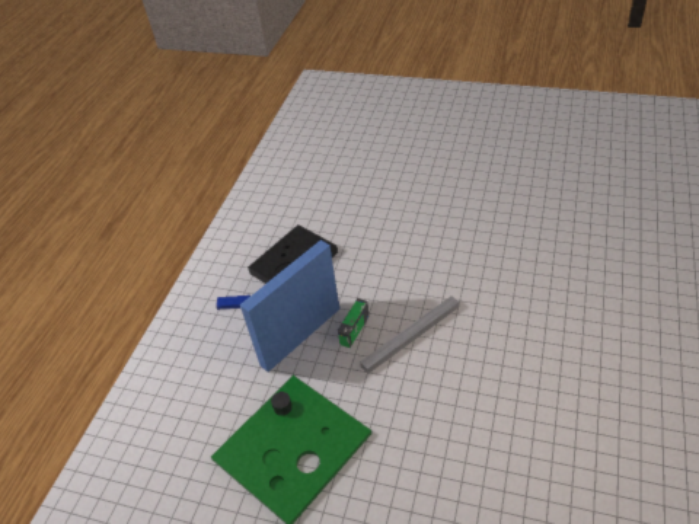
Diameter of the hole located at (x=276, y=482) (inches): 0.9
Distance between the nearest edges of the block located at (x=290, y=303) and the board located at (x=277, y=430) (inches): 1.6
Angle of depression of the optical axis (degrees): 47
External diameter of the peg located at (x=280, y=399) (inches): 1.1
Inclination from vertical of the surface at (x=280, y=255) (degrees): 87
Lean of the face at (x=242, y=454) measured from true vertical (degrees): 90
